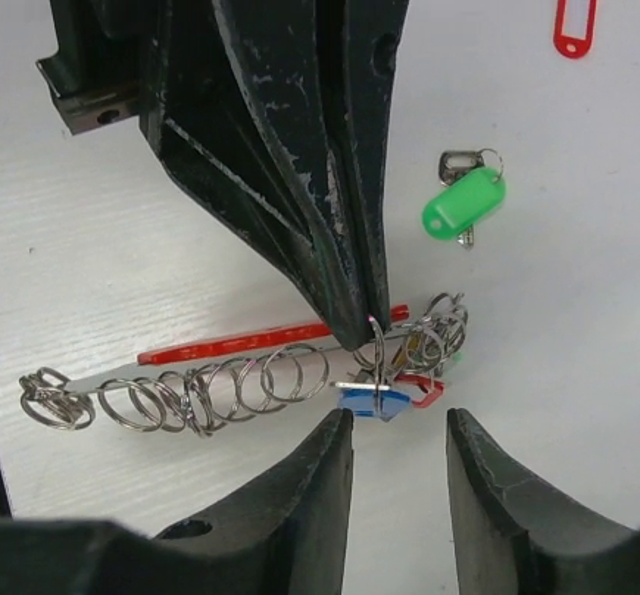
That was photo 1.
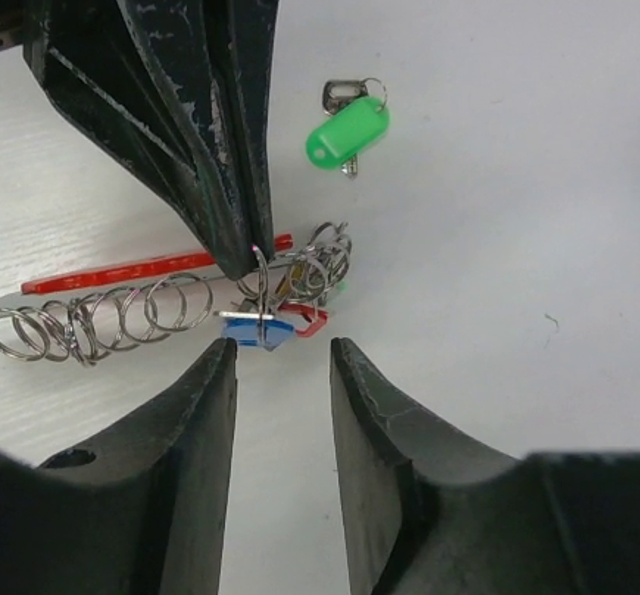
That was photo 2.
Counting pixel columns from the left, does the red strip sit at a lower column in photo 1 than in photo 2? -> no
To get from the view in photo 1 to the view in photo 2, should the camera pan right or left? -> right
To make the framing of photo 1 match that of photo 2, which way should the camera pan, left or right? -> right
